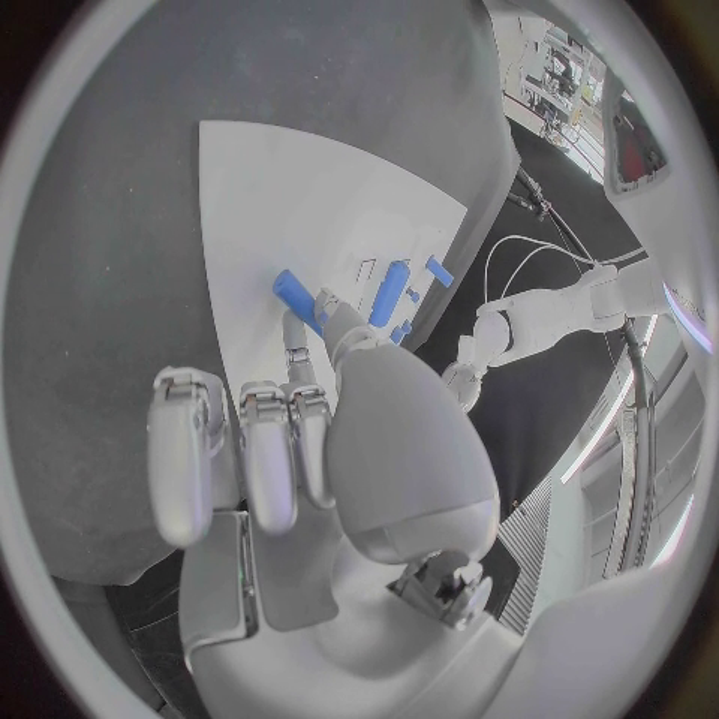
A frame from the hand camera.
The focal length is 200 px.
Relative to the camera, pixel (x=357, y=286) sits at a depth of 0.197 m.
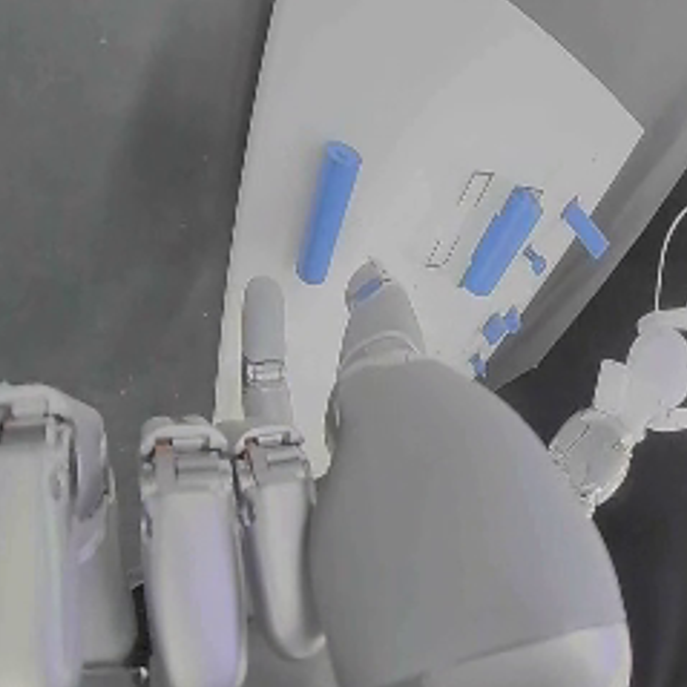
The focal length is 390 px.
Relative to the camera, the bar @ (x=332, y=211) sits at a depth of 0.156 m.
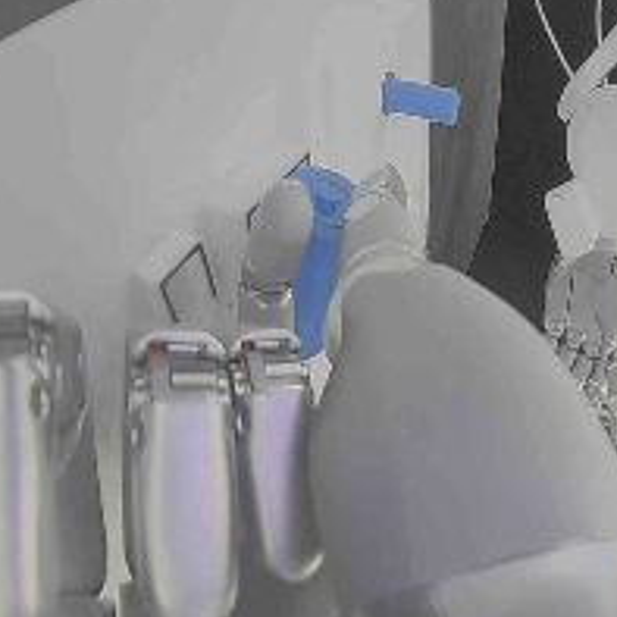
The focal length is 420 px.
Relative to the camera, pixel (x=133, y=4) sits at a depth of 0.105 m.
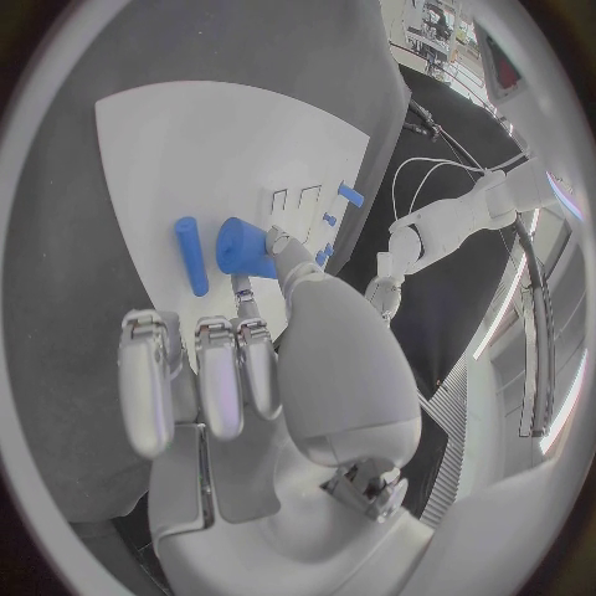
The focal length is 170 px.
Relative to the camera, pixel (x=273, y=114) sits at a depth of 0.102 m.
